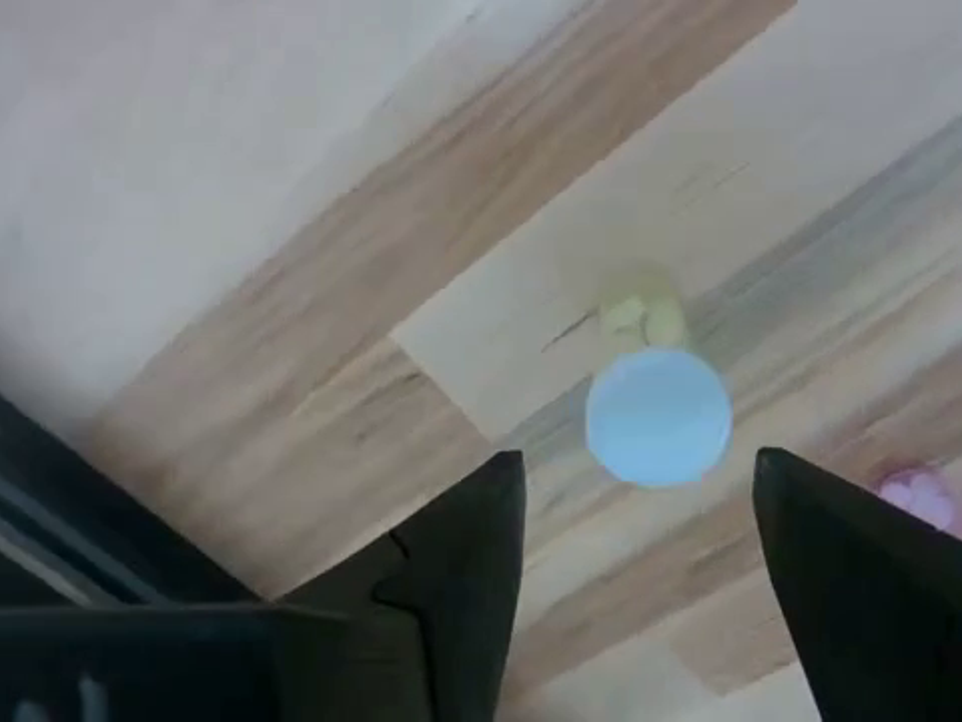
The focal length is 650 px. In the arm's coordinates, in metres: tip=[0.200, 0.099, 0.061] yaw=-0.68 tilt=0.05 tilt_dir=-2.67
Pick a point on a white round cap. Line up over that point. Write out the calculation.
White round cap: pixel (678, 404)
Where the gripper would land: (635, 443)
Offset right in the picture: about 0.008 m
Offset up in the picture: about 0.008 m
Picture right, in the arm's axes = (cos(yaw), sin(yaw)) = (cos(-0.68), sin(-0.68)) = (0.778, -0.629)
Picture up, in the arm's axes = (-sin(yaw), cos(yaw)) = (0.629, 0.778)
Move = offset right * picture right + offset up * picture up = 0.008 * (0.778, -0.629) + 0.008 * (0.629, 0.778) = (0.011, 0.001) m
New position = tip + move = (0.200, 0.099) + (0.011, 0.001) = (0.211, 0.100) m
Length of the move = sqrt(0.011^2 + 0.001^2) = 0.011 m
Lined up to begin with (within 0.02 m)? 0.011 < 0.02, so yes
